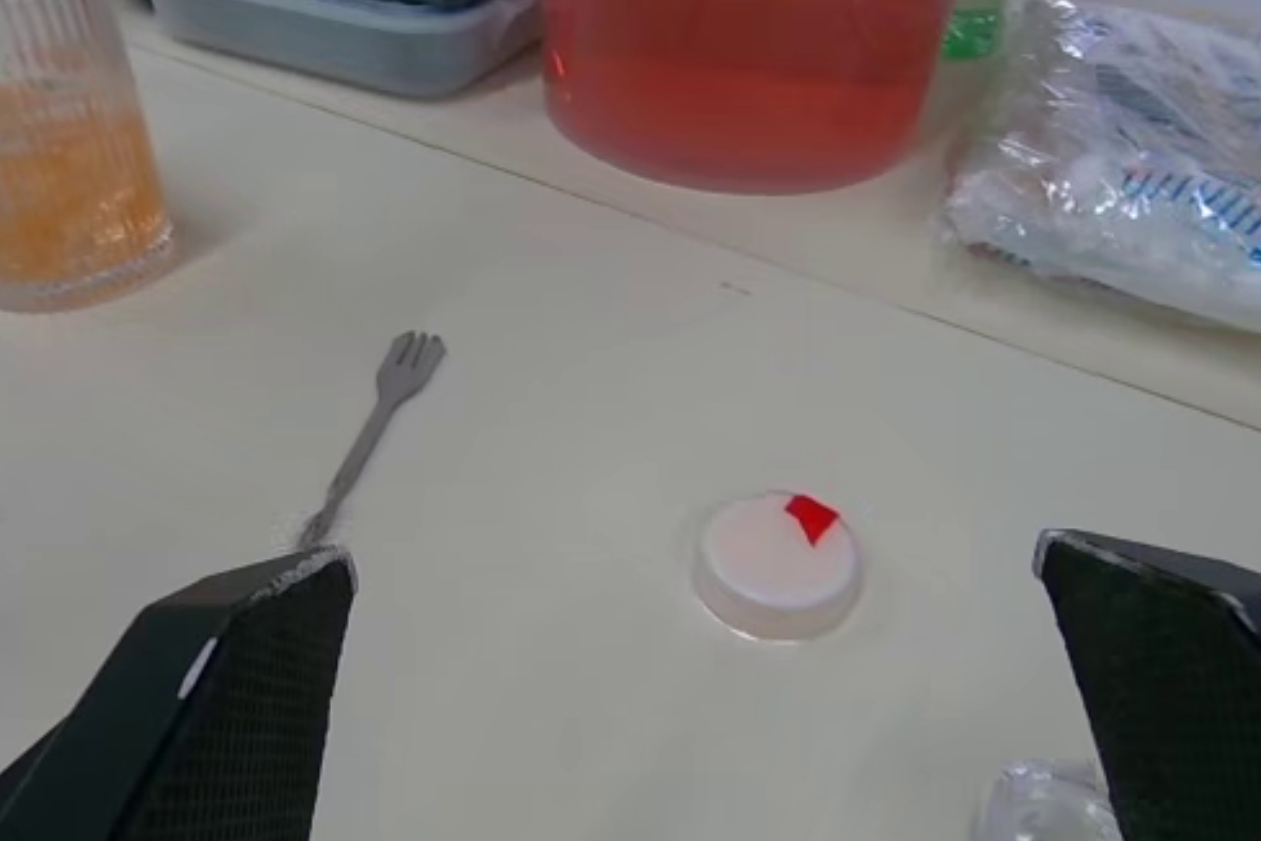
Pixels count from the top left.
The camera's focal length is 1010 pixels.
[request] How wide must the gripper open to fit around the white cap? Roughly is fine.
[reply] 4 cm
